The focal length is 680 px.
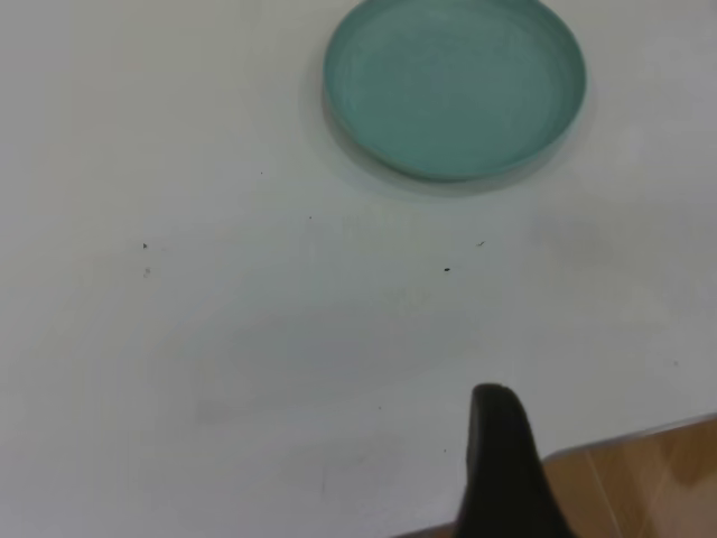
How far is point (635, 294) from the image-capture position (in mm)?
457

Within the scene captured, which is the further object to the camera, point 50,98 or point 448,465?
point 50,98

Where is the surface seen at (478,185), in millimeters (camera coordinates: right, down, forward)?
(82, -67, 499)

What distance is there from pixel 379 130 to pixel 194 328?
0.659 feet

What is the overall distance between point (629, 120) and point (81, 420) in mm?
437

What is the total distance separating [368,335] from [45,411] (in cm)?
20.8

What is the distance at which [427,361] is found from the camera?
0.442 metres

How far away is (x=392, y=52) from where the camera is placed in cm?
55.1

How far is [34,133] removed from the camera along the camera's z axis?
1.741ft

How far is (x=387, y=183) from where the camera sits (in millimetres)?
502

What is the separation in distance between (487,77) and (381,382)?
25.9 cm

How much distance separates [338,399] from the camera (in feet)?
1.420

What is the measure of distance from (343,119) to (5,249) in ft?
0.846

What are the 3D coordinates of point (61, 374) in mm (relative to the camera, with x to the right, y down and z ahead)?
(-196, 63, 446)

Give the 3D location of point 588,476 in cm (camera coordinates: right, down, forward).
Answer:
(13.4, 12.0, 41.6)

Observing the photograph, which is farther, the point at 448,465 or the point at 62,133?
the point at 62,133

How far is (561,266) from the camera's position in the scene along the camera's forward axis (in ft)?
1.536

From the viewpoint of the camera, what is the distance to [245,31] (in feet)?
1.870

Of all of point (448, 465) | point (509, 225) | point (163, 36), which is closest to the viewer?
point (448, 465)

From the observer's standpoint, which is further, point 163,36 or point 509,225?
point 163,36

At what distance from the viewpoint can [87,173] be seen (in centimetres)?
51.4

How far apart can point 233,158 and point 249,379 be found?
0.570ft

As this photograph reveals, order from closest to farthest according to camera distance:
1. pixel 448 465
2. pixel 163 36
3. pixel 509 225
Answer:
pixel 448 465 < pixel 509 225 < pixel 163 36
